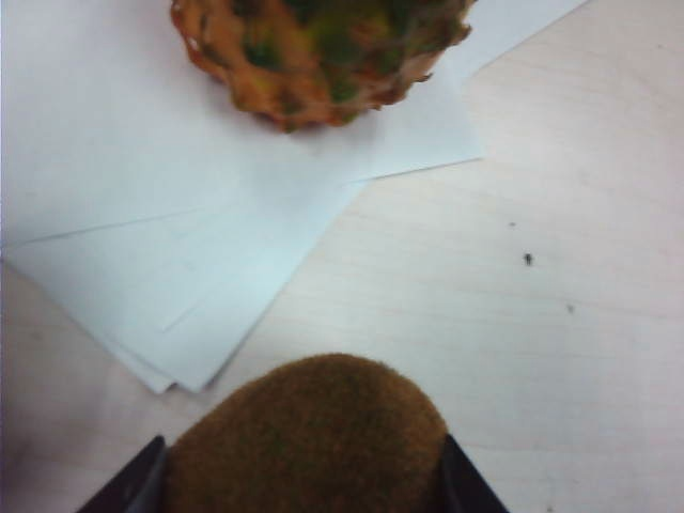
Looking at this photo, what's the depth of the kiwi @ <308, 432>?
0.090m
Quick sanity check: the spot at <640, 109> more than 0.1m out from the camera? Reply YES or NO.
YES
Depth to the spot at <408, 323>, please.
0.162m
